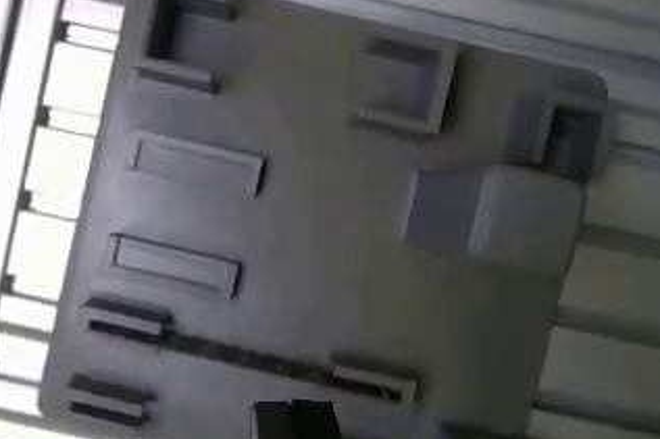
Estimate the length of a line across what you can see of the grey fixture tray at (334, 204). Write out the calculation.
True size ~ 21.5 cm
Edge pixels: (85, 195), (556, 303)
Size in the image = sqrt((556 - 85)**2 + (303 - 195)**2) = 483 px
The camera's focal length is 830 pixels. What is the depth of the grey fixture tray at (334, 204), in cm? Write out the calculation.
Distance = focal length * true size / size in the image = 830 * 21.5 / 483 = 36.9 cm
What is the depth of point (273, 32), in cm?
36.4
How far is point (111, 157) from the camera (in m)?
0.365
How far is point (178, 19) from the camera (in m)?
0.365
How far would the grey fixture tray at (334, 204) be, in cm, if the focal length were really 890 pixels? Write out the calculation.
Distance = focal length * true size / size in the image = 890 * 21.5 / 483 = 39.6 cm
